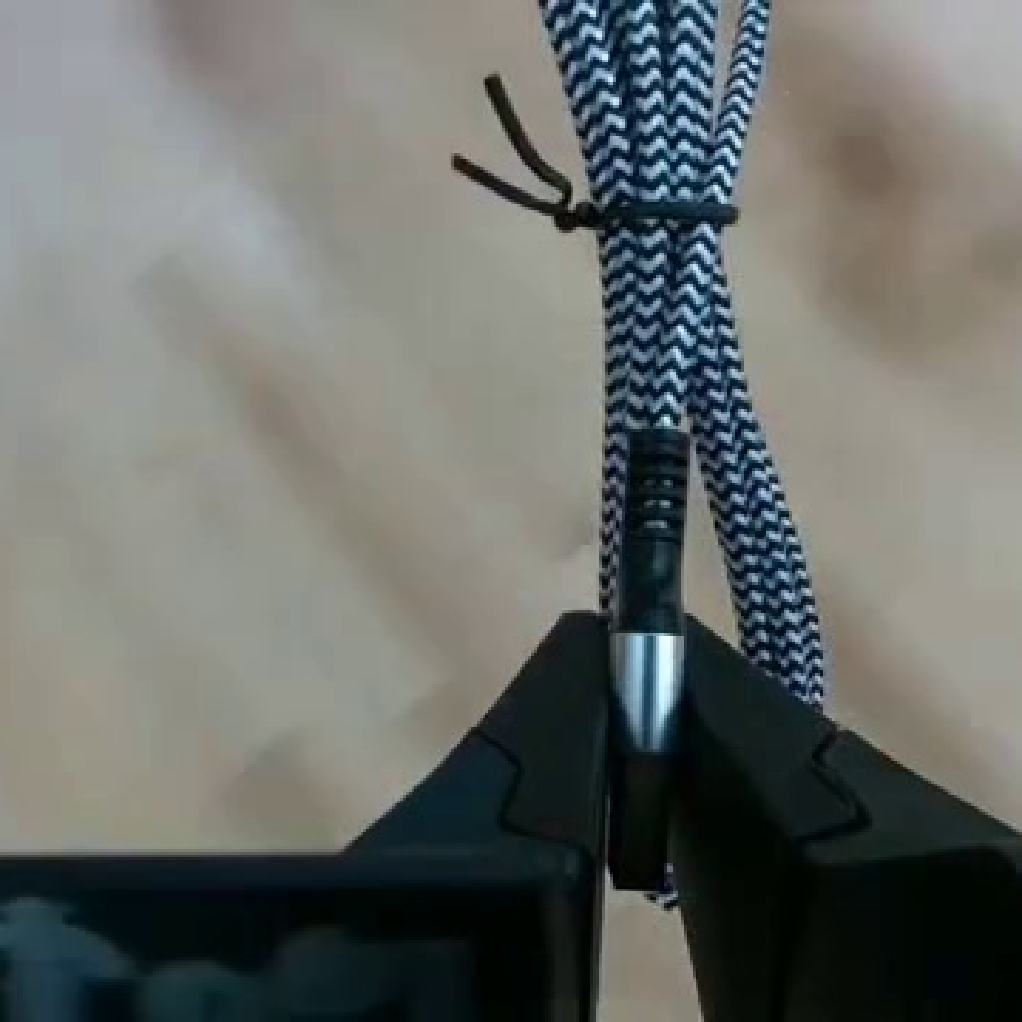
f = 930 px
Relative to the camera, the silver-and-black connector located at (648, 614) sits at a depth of 9 cm.
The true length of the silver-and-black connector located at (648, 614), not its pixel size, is 4 cm.
